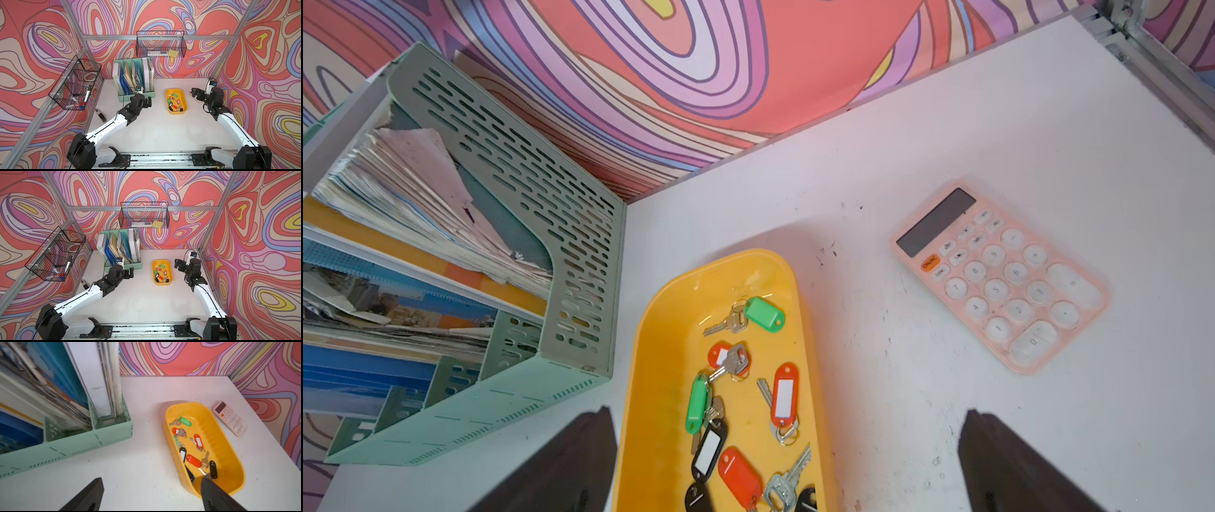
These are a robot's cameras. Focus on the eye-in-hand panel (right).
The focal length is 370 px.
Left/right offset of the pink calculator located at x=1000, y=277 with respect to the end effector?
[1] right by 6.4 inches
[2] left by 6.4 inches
1
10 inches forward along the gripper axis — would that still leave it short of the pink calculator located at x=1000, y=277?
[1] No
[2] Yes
1
